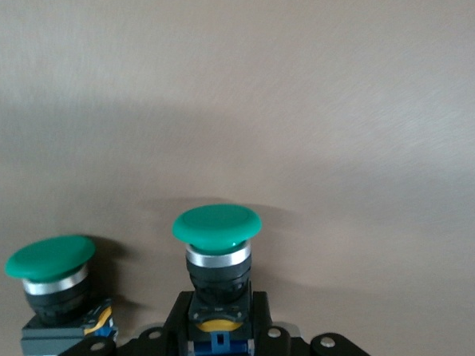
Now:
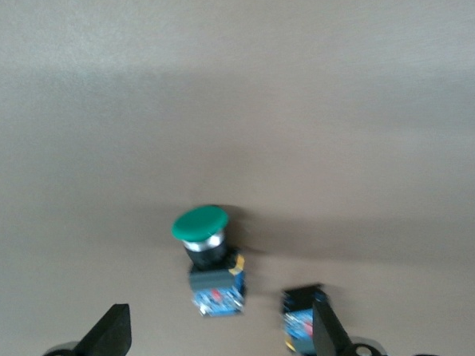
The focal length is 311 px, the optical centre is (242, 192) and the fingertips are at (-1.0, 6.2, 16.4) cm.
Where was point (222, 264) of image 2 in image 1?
[79, 319]
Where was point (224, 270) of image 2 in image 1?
[77, 330]
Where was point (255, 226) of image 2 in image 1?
[136, 269]
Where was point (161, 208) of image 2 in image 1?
[12, 230]
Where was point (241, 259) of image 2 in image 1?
[108, 314]
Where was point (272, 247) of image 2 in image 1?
[158, 300]
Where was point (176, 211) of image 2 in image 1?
[31, 237]
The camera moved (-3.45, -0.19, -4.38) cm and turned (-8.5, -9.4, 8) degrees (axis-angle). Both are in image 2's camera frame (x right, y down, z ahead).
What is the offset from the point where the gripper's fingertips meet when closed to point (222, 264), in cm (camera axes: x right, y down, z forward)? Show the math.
Match in image 1: (79, 319)
Lens distortion: small
With the camera's turn undone = (79, 319) rotated by (8.5, 9.4, -8) degrees = (159, 277)
Shift in x = 159 − 222 = -63 px
Pixels from centre = 159 − 242 = -83 px
Depth = (focal length × move right − pixels from centre × move ahead) / shift = (311 × (-3.45) − (-83) × (-4.38)) / (-63) = (-1072.95 − 363.54) / (-63) = -1436.49 / (-63) = 22.8 cm
Right of the camera = (x − centre x) × depth / focal length = (222 − 242) × 22.8 / 311 = -1.5 cm
Down from the camera = (y − centre y) × depth / focal length = (264 − 192) × 22.8 / 311 = 5.3 cm
Offset = (right, down, depth) − fingertips = (-1.5, 5.3, 22.8) − (-1.0, 6.2, 16.4) = (-0.5, -0.9, 6.4) cm
Is that point where the fingertips would close? no
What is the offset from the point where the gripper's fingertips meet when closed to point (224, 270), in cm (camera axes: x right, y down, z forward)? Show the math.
Match in image 1: (77, 330)
Lens distortion: small
With the camera's turn undone = (77, 330) rotated by (8.5, 9.4, -8) degrees = (159, 287)
Shift in x = 159 − 224 = -65 px
Pixels from centre = 159 − 242 = -83 px
Depth = (focal length × move right − pixels from centre × move ahead) / shift = (311 × (-3.45) − (-83) × (-4.38)) / (-65) = (-1072.95 − 363.54) / (-65) = -1436.49 / (-65) = 22.1 cm
Right of the camera = (x − centre x) × depth / focal length = (224 − 242) × 22.1 / 311 = -1.3 cm
Down from the camera = (y − centre y) × depth / focal length = (270 − 192) × 22.1 / 311 = 5.5 cm
Offset = (right, down, depth) − fingertips = (-1.3, 5.5, 22.1) − (-1.0, 6.2, 16.4) = (-0.3, -0.7, 5.7) cm
Is that point where the fingertips would close? no
